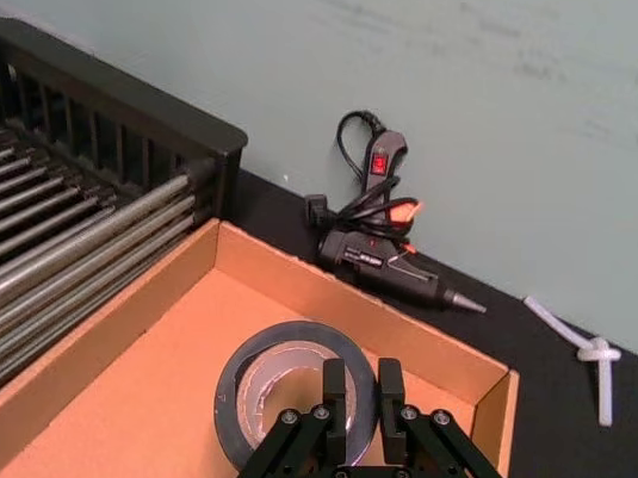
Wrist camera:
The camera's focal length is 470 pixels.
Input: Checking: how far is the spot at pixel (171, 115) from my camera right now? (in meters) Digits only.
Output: 0.29
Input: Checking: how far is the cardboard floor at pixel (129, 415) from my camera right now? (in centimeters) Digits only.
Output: 23
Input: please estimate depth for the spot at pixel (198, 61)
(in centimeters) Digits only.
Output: 39
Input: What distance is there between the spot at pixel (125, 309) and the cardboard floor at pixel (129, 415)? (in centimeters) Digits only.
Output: 5
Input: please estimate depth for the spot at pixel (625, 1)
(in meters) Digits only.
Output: 0.24
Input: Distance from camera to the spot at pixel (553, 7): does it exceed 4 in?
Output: yes
